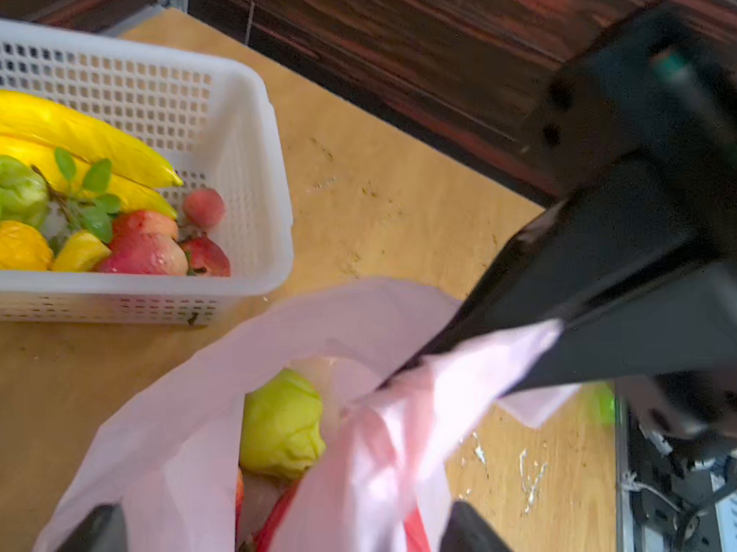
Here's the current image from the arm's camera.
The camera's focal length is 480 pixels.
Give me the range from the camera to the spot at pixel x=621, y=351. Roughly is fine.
12 cm
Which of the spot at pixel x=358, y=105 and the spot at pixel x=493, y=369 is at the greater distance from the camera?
The spot at pixel x=358, y=105
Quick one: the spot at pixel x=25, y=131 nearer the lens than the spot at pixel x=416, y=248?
Yes
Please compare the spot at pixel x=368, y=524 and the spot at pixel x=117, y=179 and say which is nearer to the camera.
The spot at pixel x=368, y=524
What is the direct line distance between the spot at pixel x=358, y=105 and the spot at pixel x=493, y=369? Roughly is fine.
68 cm
